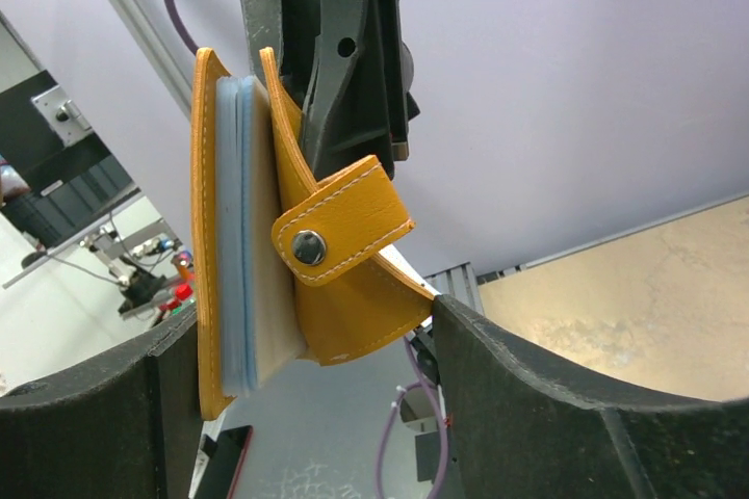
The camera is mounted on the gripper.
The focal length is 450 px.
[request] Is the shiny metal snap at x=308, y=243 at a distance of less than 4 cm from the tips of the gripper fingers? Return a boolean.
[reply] True
